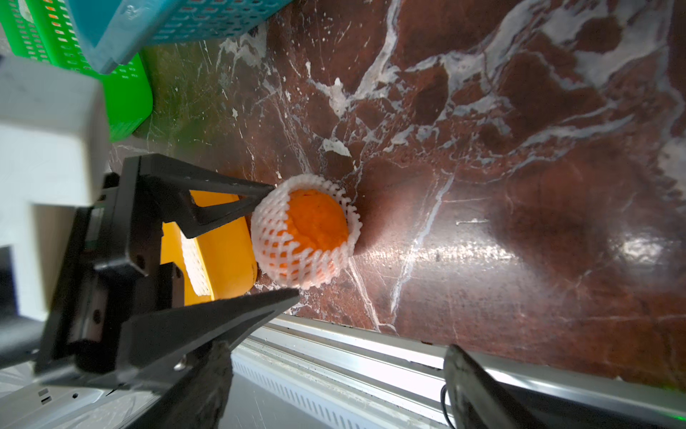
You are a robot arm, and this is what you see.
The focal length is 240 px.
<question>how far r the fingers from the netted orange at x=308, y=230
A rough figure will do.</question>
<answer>7 centimeters</answer>
